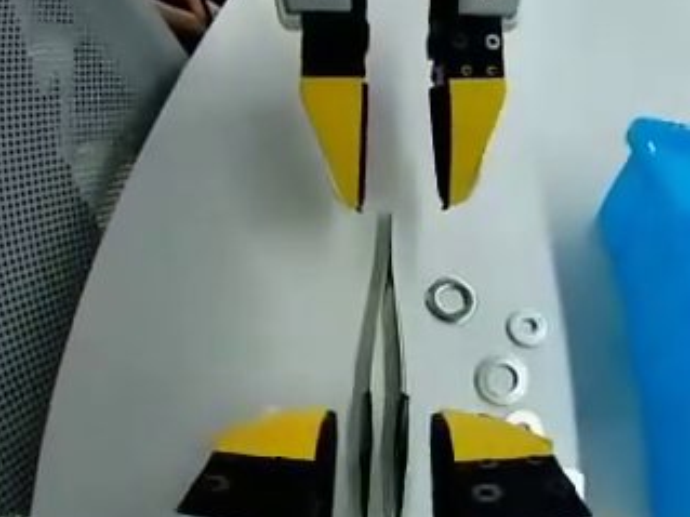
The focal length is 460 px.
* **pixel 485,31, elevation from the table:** 8 centimeters.
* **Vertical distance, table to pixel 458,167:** 4 centimeters.
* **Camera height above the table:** 15 centimeters.
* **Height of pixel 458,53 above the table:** 7 centimeters.
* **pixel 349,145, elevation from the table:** 5 centimeters.
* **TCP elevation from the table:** 2 centimeters.
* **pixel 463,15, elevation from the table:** 8 centimeters.
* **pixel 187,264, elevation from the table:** 0 centimeters.
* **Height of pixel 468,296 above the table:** 0 centimeters.
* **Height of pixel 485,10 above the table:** 9 centimeters.
